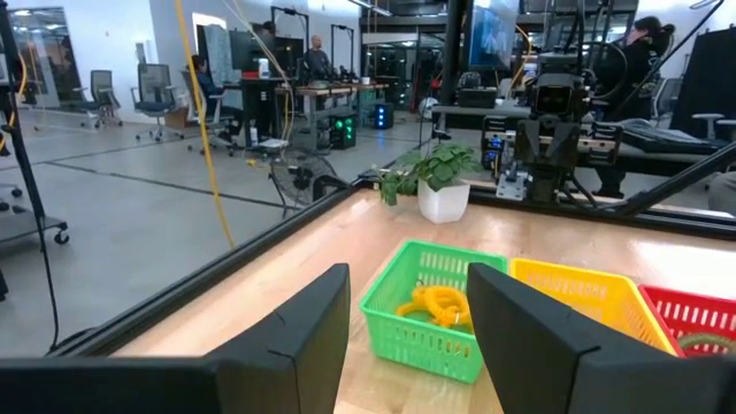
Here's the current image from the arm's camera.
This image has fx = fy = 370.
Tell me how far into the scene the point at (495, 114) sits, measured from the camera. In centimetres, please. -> 110.9 cm.
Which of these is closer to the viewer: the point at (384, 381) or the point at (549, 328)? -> The point at (549, 328).
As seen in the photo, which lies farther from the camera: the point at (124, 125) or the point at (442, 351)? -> The point at (124, 125).
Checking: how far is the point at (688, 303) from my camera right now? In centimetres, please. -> 34.2 cm.
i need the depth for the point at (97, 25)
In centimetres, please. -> 427.0 cm.
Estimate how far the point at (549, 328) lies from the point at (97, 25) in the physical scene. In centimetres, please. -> 571.6 cm.
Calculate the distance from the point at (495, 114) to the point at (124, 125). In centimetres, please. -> 546.3 cm.
